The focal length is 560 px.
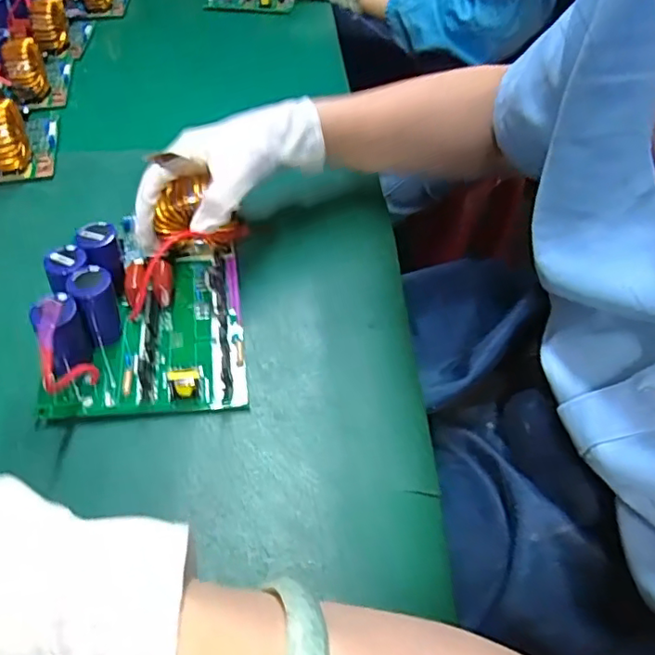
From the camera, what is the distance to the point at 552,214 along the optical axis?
1.177 ft

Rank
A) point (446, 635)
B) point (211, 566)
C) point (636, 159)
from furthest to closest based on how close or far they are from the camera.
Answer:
point (636, 159) > point (211, 566) > point (446, 635)

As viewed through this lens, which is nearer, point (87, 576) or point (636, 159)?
point (87, 576)

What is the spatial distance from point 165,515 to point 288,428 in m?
0.090

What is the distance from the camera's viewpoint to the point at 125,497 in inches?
12.16

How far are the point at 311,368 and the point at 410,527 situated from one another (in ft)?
0.380

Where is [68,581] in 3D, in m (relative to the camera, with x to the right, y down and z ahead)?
(-0.089, 0.087, 0.178)

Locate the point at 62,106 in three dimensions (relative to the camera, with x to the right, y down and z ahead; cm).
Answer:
(-31.8, -26.5, 61.1)

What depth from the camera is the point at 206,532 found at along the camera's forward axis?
0.300 meters

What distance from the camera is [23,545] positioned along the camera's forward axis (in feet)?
0.588

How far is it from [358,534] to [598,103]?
0.837 feet

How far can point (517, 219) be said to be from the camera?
1.116 meters

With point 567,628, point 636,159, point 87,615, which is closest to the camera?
point 87,615

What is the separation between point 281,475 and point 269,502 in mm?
17

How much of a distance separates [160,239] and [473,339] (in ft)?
0.898

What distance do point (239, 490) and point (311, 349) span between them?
113 mm

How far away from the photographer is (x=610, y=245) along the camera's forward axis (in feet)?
1.050

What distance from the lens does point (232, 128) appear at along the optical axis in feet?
1.378

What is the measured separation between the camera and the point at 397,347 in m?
0.394

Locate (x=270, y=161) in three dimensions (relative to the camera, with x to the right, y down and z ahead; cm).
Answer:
(-4.5, -12.4, 41.3)

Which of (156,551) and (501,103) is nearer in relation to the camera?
(156,551)

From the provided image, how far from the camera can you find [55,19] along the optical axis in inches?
26.16
